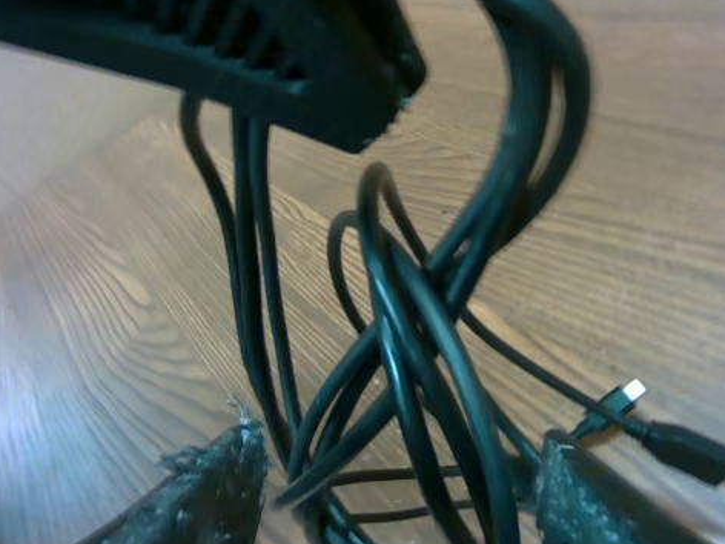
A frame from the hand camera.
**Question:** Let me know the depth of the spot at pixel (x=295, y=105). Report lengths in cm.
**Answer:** ~8.4 cm.

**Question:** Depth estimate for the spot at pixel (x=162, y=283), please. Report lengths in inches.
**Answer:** ~19.4 in.

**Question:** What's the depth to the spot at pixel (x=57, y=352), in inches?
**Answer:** ~19.1 in.

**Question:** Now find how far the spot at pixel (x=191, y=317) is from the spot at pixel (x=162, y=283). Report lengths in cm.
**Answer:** ~7.5 cm.

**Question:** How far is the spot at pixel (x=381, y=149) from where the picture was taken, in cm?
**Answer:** ~50.0 cm.

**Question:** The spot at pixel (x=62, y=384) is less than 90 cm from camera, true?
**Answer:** Yep.

